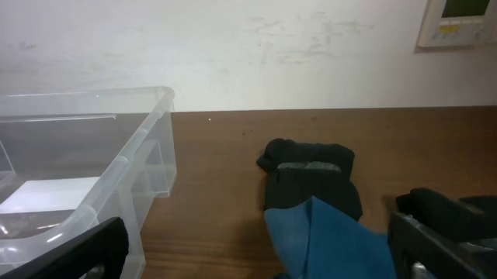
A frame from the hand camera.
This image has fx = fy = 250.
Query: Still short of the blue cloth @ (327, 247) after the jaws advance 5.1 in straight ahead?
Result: no
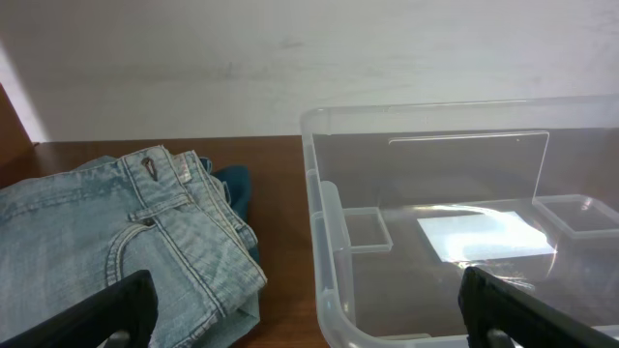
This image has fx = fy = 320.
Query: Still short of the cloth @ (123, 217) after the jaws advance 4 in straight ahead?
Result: yes
